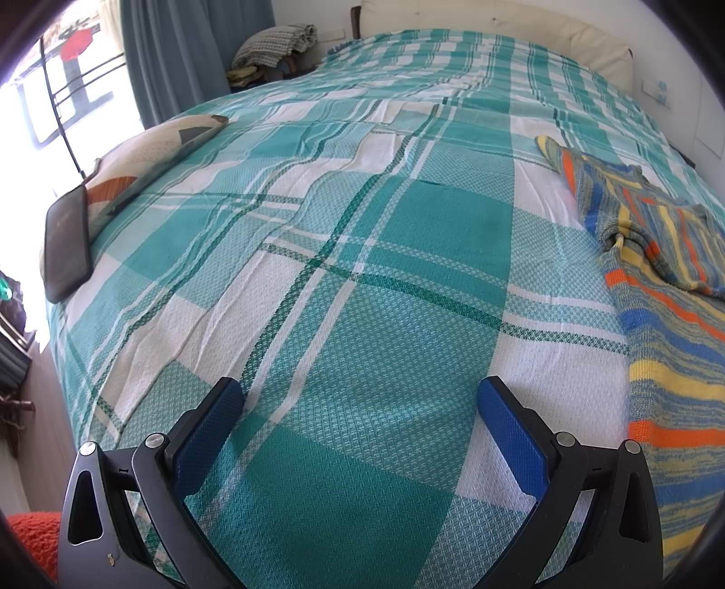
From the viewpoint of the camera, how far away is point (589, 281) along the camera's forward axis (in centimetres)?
11.1

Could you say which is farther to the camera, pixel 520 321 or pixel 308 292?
pixel 308 292

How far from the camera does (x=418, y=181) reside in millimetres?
178

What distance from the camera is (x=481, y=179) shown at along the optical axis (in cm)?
17.5

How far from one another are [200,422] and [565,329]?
0.143 meters

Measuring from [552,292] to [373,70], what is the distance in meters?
1.167

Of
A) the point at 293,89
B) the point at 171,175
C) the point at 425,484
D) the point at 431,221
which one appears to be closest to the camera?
the point at 425,484

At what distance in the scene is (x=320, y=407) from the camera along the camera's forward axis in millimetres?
94

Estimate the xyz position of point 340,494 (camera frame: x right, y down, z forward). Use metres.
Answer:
(-0.006, 0.062, 0.074)

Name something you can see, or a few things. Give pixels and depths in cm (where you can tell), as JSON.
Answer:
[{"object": "patterned pillow", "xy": [136, 168], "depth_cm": 26.1}, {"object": "small striped knit sweater", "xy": [666, 281]}, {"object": "teal plaid bedspread", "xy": [363, 227], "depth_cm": 15.2}, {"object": "window", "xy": [59, 86]}, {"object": "dark flat tablet", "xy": [68, 245]}]

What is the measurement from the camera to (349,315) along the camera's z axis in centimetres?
11.7

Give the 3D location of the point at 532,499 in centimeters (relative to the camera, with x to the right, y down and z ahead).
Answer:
(5.7, 6.6, 6.1)

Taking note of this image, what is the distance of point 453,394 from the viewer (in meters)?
0.090

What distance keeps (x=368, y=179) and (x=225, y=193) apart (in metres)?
0.121

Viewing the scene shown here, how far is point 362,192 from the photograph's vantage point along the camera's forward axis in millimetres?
173

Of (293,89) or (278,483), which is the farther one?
(293,89)

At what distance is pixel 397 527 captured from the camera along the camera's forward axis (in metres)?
0.065

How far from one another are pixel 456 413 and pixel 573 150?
12.59 inches
